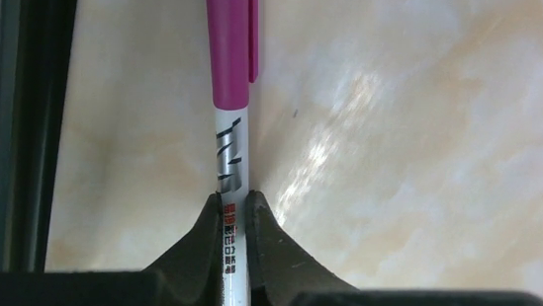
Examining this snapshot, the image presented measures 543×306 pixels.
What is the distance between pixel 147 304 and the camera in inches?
1.28

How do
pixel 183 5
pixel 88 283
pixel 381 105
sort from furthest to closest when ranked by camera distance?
pixel 381 105 → pixel 183 5 → pixel 88 283

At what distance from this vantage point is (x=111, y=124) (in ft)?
0.442

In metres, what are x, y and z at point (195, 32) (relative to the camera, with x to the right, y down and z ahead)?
(-0.023, -0.036, 0.125)

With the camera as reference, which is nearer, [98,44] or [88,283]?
[88,283]

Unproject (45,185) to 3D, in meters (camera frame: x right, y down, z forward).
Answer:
(-0.076, 0.011, 0.139)

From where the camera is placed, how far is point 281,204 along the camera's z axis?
155 millimetres

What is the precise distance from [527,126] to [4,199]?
16.2 cm

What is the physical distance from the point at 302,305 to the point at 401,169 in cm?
12.7

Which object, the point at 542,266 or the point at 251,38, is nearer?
the point at 251,38

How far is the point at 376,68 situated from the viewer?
0.136 metres

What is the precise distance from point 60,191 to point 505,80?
0.153 meters

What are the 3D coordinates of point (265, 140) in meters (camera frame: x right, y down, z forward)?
(-0.002, -0.004, 0.143)

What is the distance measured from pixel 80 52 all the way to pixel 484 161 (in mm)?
139

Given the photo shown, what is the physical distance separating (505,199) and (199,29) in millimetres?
127

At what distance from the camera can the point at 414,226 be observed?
0.166 meters

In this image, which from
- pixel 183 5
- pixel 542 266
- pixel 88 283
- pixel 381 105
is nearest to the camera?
pixel 88 283

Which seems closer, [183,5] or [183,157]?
[183,5]

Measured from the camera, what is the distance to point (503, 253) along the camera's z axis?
0.578 feet

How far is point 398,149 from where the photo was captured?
0.150 m

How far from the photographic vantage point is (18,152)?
11.3 cm

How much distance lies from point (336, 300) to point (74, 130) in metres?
0.123

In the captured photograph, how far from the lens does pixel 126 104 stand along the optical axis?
132 millimetres
